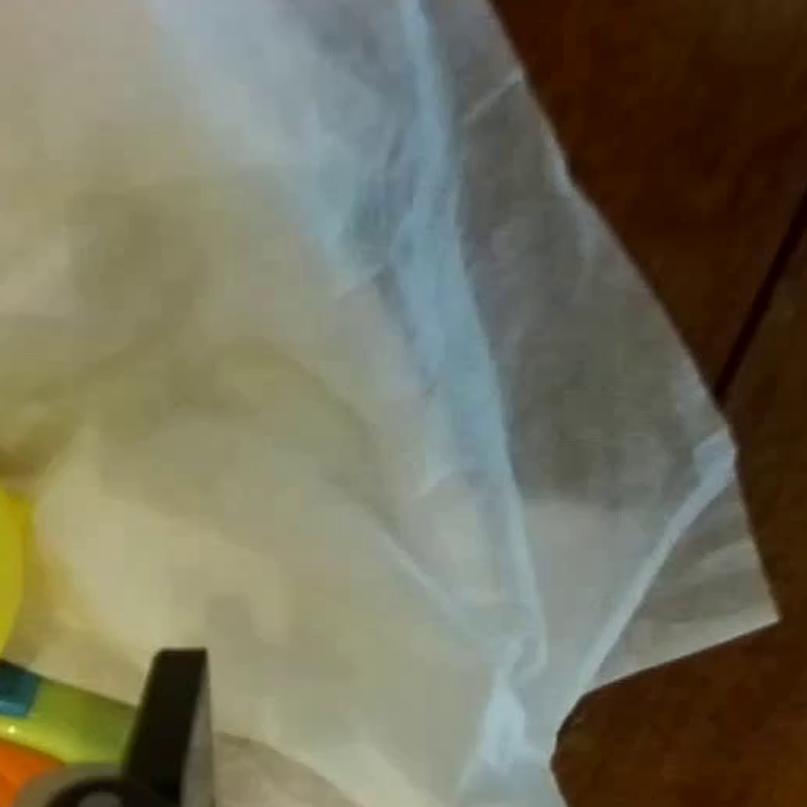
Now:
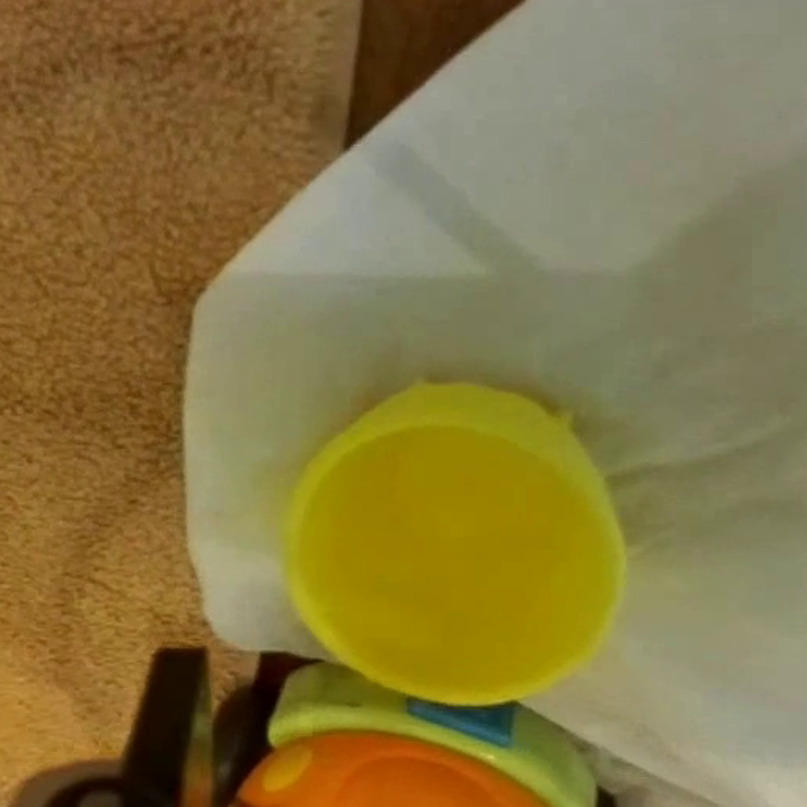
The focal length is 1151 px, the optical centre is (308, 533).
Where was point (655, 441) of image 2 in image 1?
[52, 348]
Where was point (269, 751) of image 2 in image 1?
out of view
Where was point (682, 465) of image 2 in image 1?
[88, 370]
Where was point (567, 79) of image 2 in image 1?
out of view
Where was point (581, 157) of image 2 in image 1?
out of view
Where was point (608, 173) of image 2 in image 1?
out of view
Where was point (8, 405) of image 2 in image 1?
out of view
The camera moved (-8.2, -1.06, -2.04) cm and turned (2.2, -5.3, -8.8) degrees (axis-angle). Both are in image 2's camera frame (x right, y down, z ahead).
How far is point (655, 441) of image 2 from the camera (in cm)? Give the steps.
In image 1: (52, 348)
Lens distortion: small
Corrected for the turn = (52, 348) rotated by (-2.2, 5.3, 8.8) degrees = (190, 367)
Shift in x = 190 - 655 = -465 px
Pixels from centre = 190 - 308 = -118 px
Depth = (focal length · move right - pixels from centre · move ahead) / shift = (1151 · (-8.2) - (-118) · (-2.04)) / (-465) = (-9438.2 - 240.72) / (-465) = -9678.92 / (-465) = 20.8 cm
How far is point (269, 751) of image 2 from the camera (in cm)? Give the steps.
In image 1: out of view, so can't triangulate
Depth by eye ≈ 25.8 cm
